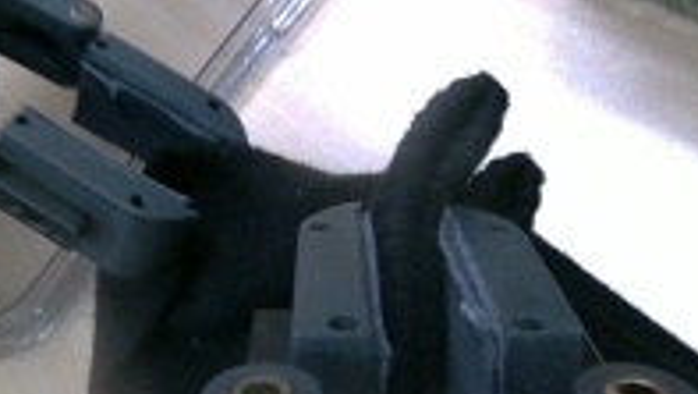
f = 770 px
- range delta the spot at pixel (x=501, y=30) minus the spot at pixel (x=306, y=388) (centimetres): 11.4
- the spot at pixel (x=550, y=197) or the spot at pixel (x=363, y=239) in front: spot at pixel (x=363, y=239)
- camera range to the spot at pixel (x=632, y=97) (centimetres): 16.1
- the spot at pixel (x=125, y=129) depth from viewpoint (centimetres): 17.2
- the spot at pixel (x=210, y=335) distance to camera (centimetres): 15.3
